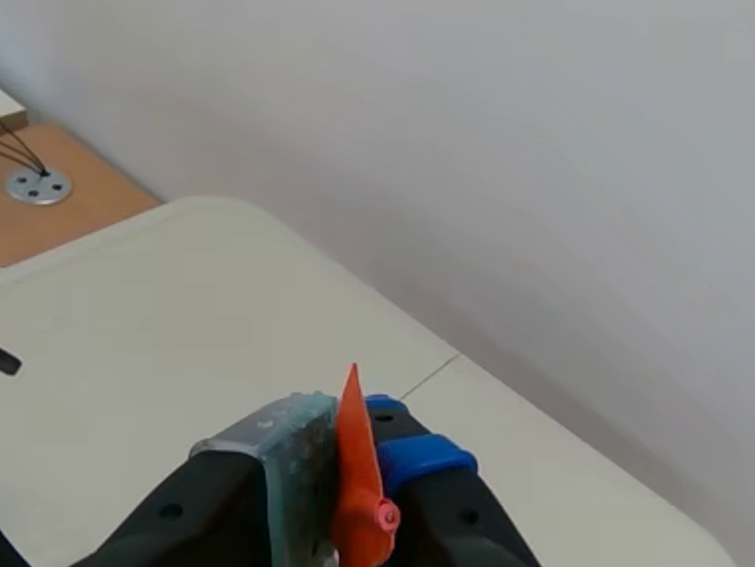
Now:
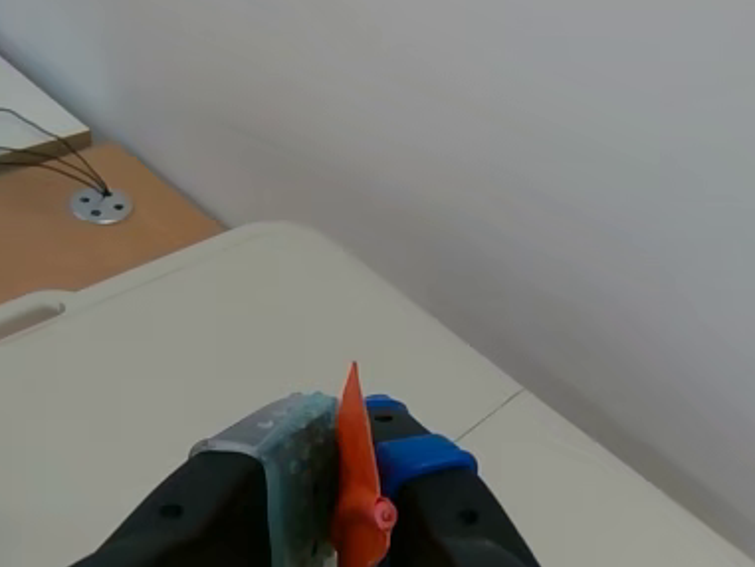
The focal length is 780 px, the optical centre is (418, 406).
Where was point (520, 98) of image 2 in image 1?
[450, 67]
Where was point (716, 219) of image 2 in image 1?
[643, 183]
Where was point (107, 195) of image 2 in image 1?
[45, 175]
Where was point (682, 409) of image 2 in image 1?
[618, 372]
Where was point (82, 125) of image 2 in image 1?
[17, 105]
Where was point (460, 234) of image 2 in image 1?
[399, 206]
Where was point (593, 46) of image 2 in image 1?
[519, 13]
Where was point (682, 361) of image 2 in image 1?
[616, 325]
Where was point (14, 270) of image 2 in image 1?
out of view
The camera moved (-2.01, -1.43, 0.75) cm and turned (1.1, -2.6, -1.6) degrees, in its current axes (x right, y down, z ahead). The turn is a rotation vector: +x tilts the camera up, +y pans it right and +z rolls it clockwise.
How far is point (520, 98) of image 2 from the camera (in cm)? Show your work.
In image 1: (450, 67)
Lens distortion: small
Corrected for the turn = (450, 67) rotated by (-1.1, 2.6, 1.6) degrees = (494, 85)
Shift in x = 494 - 520 = -26 px
Pixels from centre = 494 - 418 = 76 px
Depth = (focal length * move right - pixels from centre * move ahead) / shift = (780 * (-2.01) - 76 * 0.75) / (-26) = (-1567.8 - 57) / (-26) = -1624.8 / (-26) = 62.5 cm
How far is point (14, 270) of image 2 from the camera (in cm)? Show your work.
In image 1: out of view, so can't triangulate
Depth ≈ 86.7 cm
